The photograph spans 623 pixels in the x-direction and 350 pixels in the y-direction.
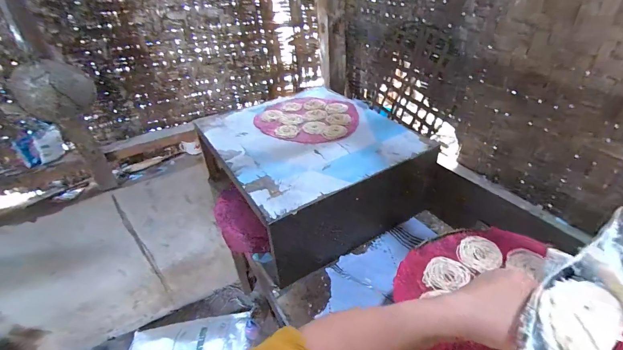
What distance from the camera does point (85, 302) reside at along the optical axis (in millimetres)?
1299

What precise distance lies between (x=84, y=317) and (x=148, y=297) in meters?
0.249

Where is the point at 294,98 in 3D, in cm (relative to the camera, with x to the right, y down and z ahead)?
(-6.5, -28.4, 114.8)

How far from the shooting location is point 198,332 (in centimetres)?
140.4

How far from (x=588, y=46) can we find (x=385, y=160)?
1.529 feet

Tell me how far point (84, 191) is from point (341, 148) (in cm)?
93.2

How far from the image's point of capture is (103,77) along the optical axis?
1117 mm

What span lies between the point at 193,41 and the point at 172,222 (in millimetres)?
730

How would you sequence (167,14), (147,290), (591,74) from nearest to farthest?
(591,74), (167,14), (147,290)

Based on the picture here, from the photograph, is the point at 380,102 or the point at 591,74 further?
the point at 380,102

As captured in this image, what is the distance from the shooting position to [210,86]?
4.145ft

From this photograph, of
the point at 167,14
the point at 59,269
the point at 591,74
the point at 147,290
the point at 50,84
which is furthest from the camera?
the point at 147,290

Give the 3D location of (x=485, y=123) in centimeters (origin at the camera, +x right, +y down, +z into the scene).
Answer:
(50.7, -14.9, 89.9)

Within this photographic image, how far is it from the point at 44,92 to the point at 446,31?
1147 millimetres

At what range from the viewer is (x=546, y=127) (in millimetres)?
760

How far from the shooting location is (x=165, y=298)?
1.466 m

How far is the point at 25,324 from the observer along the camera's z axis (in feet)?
3.952

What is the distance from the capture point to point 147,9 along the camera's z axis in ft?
3.335

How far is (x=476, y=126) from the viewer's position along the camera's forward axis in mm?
928

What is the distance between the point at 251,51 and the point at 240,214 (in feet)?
2.319

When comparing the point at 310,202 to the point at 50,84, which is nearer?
the point at 310,202

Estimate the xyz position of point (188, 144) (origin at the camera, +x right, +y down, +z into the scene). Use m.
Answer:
(-0.490, -0.121, 1.234)
